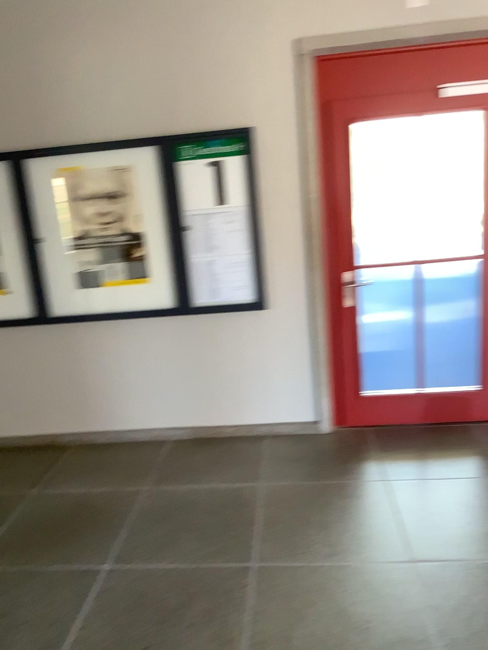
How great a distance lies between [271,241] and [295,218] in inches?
8.0

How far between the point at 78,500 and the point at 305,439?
4.77 ft

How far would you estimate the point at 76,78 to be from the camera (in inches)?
132

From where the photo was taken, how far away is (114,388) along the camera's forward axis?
3.81 metres

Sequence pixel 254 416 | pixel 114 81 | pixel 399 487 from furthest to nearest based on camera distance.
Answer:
pixel 254 416, pixel 114 81, pixel 399 487

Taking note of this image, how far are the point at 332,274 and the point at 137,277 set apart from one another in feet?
4.22

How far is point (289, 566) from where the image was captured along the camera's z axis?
2.36 metres

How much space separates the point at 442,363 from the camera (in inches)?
139

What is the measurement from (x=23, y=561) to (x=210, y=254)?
6.62 ft

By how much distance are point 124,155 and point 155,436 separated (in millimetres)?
1909

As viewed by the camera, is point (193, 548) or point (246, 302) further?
point (246, 302)

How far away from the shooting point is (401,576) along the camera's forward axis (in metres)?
2.24

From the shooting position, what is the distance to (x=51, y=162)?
349 centimetres

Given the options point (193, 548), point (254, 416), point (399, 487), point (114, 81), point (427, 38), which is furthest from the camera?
point (254, 416)

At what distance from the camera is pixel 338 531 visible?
8.45ft

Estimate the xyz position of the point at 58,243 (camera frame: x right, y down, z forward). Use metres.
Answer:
(-1.22, -0.49, 3.60)

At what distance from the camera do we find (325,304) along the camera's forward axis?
11.5ft

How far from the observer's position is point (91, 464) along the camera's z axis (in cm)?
346

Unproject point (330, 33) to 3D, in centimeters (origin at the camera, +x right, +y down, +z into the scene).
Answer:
(50, -164, 312)

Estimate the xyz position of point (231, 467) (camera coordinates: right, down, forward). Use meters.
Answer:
(-0.07, 0.91, 3.29)

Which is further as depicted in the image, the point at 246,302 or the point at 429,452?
the point at 246,302

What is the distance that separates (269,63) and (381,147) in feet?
2.75

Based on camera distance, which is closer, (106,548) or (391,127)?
(106,548)
